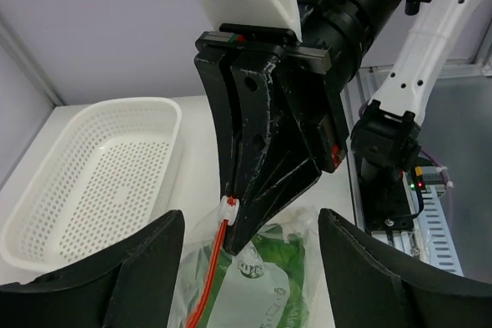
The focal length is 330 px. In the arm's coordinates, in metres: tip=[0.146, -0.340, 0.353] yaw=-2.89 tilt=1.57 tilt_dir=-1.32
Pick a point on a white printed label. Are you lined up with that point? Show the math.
White printed label: pixel (253, 295)
Where the gripper would land if it went straight down: (276, 295)
Error right in the image ≈ -0.014 m
Error up in the image ≈ -0.002 m
Image right, in the arm's axes = (cos(yaw), sin(yaw)) = (cos(-2.89), sin(-2.89)) = (-0.969, -0.249)
Image up, in the arm's axes = (-sin(yaw), cos(yaw)) = (0.249, -0.969)
Move = error right × image right + error up × image up = -0.014 × (-0.969, -0.249) + (-0.002) × (0.249, -0.969) = (0.013, 0.005) m
Target = tip + move = (0.146, -0.340) + (0.013, 0.005) = (0.159, -0.335) m
Distance to move = √(0.013² + 0.005²) = 0.014 m
Lined up (within 0.02 m)? 0.014 < 0.02, so yes
